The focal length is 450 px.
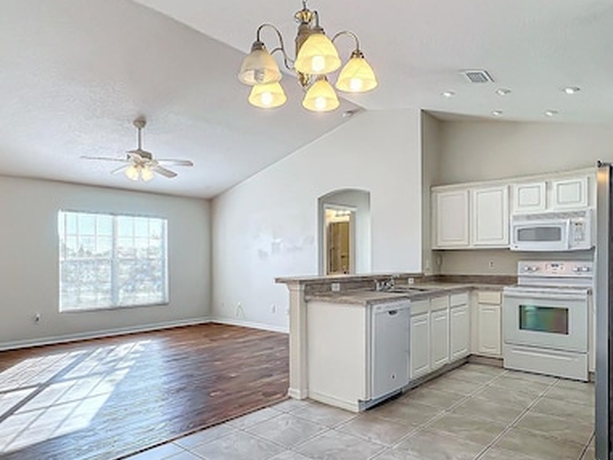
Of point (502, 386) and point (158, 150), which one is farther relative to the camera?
point (158, 150)

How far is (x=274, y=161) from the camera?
7462mm

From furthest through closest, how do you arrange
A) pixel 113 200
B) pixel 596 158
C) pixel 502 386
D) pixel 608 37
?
pixel 113 200 → pixel 596 158 → pixel 502 386 → pixel 608 37

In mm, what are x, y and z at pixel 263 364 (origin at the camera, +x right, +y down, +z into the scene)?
(-514, 1571, 5119)

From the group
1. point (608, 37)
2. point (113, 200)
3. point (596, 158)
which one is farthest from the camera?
point (113, 200)

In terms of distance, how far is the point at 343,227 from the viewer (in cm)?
909

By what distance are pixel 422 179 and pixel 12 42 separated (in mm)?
4418

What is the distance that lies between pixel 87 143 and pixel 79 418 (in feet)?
11.6

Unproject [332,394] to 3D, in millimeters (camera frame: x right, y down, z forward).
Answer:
(208, 1390, 3707)

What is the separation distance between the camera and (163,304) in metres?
7.89

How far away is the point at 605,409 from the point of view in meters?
2.54

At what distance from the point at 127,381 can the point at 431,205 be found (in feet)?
13.6

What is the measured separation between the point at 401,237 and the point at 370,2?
344 cm

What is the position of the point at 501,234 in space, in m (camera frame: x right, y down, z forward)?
(2.22, 0.07, 5.32)

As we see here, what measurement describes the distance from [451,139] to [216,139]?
313 cm

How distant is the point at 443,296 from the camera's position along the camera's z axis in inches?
185

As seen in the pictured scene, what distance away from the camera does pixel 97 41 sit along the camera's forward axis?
376 cm

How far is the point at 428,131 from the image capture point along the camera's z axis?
5.93m

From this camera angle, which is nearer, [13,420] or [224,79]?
[13,420]

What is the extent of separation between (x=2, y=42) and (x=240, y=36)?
1.88 m

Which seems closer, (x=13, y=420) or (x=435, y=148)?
(x=13, y=420)

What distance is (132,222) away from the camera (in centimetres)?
763

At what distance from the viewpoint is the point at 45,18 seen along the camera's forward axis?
11.1 feet
